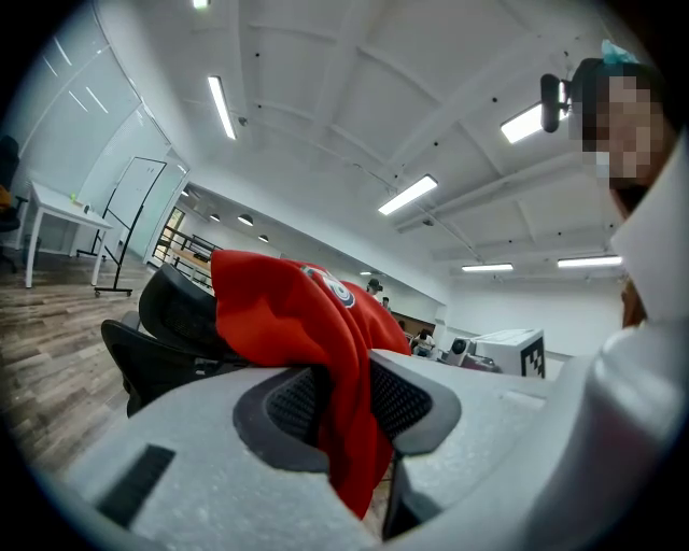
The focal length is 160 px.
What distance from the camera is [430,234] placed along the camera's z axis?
4117 mm

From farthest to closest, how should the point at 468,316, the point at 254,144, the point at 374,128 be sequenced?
the point at 468,316 > the point at 254,144 > the point at 374,128

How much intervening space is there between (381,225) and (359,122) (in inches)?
103.06

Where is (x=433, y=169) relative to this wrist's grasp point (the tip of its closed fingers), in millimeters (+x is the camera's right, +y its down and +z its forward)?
(1584, -1886, 2314)

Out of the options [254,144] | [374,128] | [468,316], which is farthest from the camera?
[468,316]

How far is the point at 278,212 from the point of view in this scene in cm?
349.1

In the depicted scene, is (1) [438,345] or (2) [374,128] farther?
(1) [438,345]

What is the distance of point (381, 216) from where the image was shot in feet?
14.185

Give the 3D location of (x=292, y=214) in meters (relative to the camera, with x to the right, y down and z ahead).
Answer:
(-1.226, -1.330, 3.594)

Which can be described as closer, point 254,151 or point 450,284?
point 254,151

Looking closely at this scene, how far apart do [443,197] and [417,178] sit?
2.276 ft

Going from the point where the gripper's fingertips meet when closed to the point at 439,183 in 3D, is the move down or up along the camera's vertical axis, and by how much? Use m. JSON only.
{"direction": "up", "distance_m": 1.739}

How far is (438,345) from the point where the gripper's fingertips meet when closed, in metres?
6.294

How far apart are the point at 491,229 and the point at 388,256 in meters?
2.630

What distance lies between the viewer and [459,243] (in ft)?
12.667

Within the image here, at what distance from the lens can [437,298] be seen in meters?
4.950

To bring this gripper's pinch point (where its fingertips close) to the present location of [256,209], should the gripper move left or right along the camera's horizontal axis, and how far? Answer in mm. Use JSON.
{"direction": "left", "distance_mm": 2022}

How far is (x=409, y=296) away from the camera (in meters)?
6.116

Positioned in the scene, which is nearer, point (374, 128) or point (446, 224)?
point (374, 128)

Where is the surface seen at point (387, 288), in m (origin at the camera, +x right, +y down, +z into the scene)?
(1.657, 0.693, 6.205)

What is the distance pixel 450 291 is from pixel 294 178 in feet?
19.881

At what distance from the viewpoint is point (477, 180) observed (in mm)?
2135

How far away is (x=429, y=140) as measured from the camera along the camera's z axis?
1.897 metres

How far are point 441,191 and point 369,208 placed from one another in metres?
1.925

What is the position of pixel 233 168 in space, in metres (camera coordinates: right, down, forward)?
(-2.724, -2.520, 3.111)

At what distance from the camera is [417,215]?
3.689 meters

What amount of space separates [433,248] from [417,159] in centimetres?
295.8
